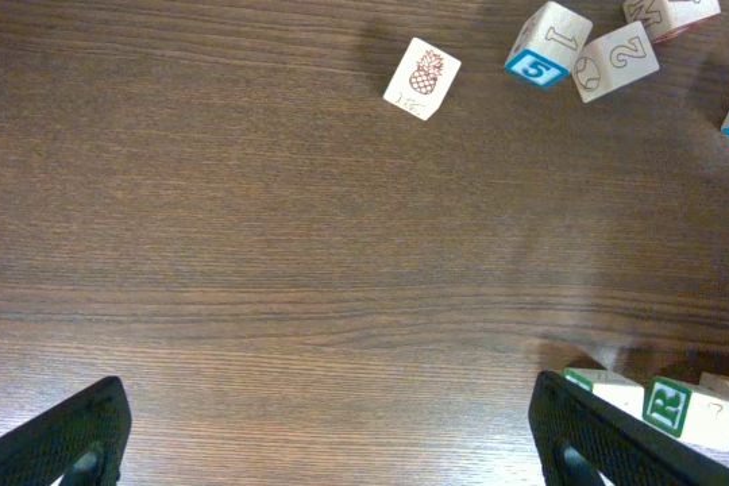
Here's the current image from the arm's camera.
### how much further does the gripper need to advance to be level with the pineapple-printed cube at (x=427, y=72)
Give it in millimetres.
189 millimetres.

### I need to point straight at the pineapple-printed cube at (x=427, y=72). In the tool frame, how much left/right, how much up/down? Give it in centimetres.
5.3 centimetres to the right / 5.1 centimetres up.

